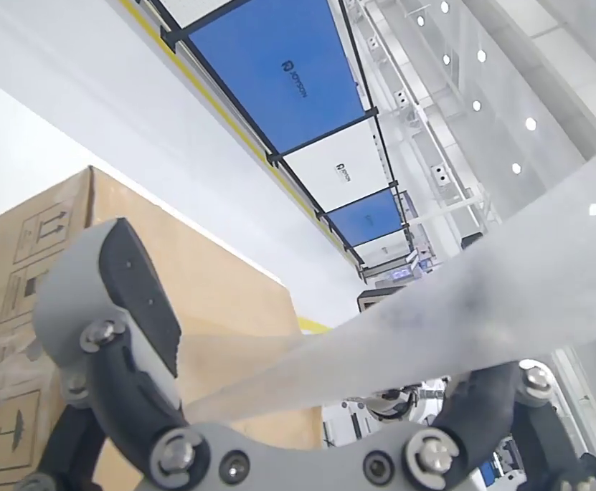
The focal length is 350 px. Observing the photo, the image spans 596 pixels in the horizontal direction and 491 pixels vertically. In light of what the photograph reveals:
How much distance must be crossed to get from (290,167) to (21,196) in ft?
10.679

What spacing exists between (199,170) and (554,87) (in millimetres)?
7038

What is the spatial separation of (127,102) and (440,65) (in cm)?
776.4

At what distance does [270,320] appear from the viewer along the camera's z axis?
39.4 cm

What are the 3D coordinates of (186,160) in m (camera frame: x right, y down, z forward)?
(-0.635, -0.487, 1.933)

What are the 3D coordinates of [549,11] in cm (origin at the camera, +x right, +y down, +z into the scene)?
(410.8, -384.4, 505.5)

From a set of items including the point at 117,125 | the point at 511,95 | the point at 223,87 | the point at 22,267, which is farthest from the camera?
the point at 511,95

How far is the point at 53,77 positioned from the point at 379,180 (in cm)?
336.2

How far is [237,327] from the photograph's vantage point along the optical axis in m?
0.327

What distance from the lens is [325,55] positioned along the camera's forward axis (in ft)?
8.117

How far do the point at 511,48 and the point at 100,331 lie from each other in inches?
317.08

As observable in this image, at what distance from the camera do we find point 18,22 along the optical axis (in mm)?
1142

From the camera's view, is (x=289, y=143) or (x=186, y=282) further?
(x=289, y=143)

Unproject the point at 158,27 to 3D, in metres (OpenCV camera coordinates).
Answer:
(-0.898, -1.399, 2.104)

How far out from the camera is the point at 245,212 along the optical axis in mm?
2447

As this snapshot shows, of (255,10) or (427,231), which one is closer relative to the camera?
(255,10)

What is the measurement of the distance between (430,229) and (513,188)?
6.384 ft

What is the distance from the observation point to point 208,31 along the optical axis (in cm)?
217.3

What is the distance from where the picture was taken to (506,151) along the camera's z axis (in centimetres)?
726.3

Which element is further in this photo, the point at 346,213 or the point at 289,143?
the point at 346,213

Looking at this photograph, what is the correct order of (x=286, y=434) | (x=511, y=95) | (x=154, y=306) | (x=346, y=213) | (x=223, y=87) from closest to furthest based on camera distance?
1. (x=154, y=306)
2. (x=286, y=434)
3. (x=223, y=87)
4. (x=346, y=213)
5. (x=511, y=95)

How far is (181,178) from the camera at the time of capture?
1.824m

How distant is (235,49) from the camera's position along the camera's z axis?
2308 mm
